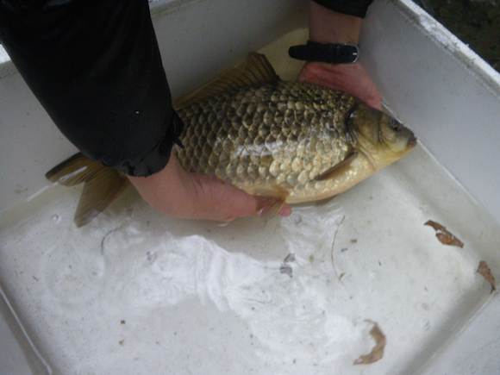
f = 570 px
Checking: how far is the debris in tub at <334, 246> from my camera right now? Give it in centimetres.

Its depth is about 60.7 cm.

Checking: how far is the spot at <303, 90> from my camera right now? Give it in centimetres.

Its depth is about 56.1 cm.

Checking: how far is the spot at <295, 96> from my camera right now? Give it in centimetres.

Its depth is about 55.4 cm.

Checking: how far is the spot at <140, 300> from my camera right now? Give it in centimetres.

Its depth is about 57.5 cm.

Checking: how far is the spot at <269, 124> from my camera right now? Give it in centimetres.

Its depth is about 53.8 cm.

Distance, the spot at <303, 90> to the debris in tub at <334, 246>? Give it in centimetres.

Just about 16.9 cm.

